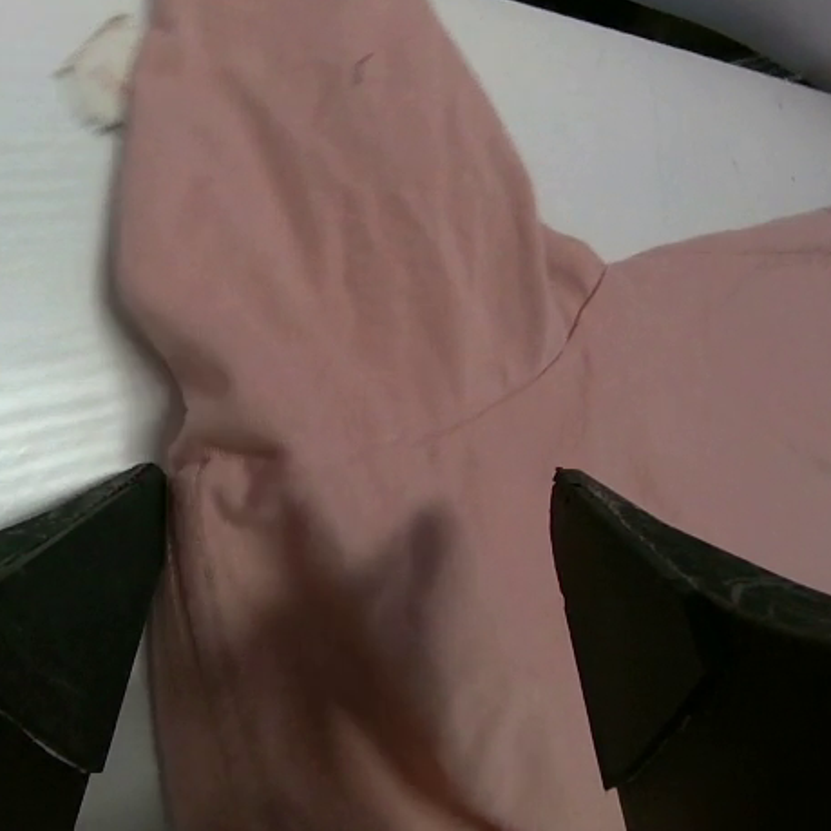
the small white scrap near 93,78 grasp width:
1.4 cm.
